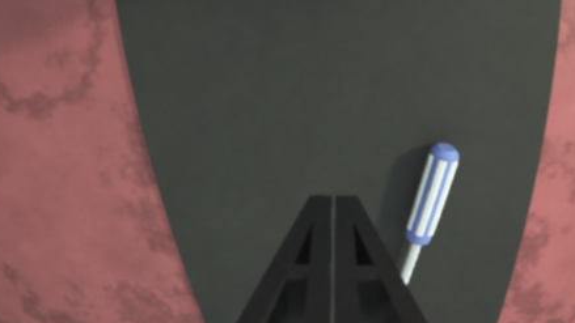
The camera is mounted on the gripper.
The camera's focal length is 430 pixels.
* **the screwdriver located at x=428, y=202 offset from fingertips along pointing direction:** 11.9 centimetres
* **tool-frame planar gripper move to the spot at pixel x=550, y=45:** 11.8 centimetres to the right, 1.1 centimetres up
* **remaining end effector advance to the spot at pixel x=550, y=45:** 13.7 centimetres
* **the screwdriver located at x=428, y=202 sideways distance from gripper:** 5.2 centimetres to the right
